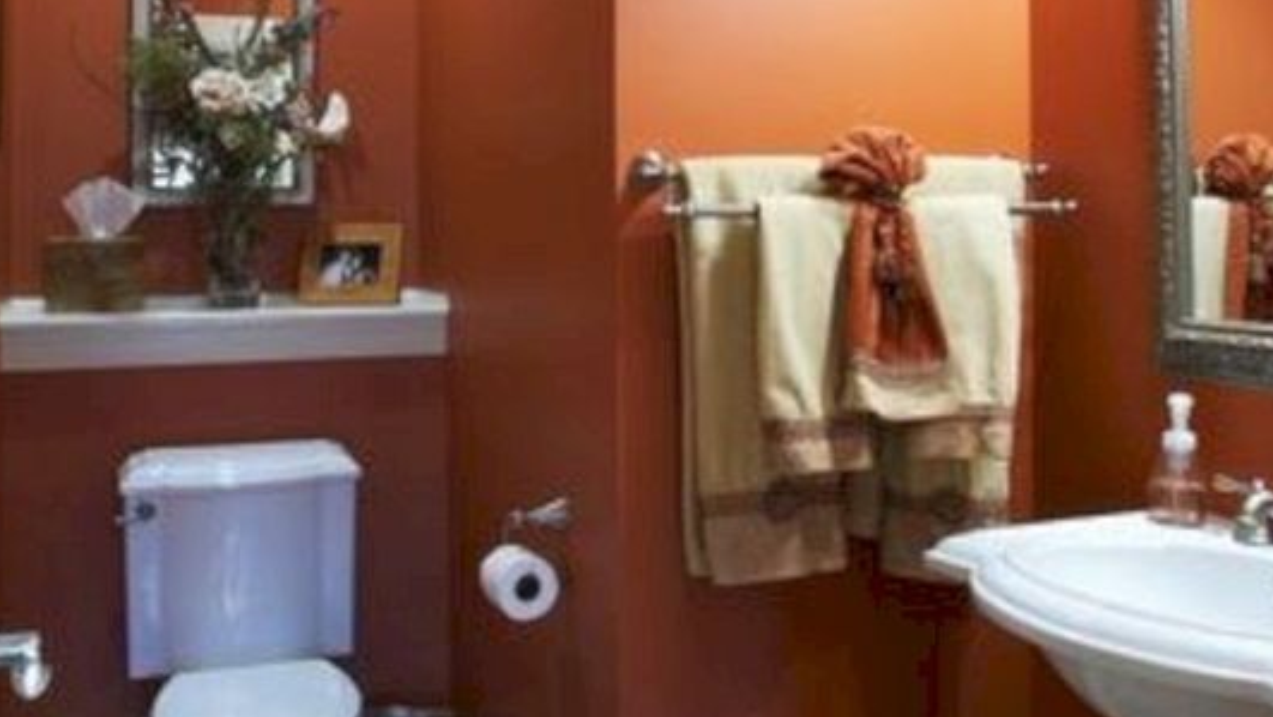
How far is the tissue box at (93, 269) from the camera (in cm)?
264.1
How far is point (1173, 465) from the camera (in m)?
1.71
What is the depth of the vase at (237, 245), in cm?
279.7
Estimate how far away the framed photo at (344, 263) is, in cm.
294.5
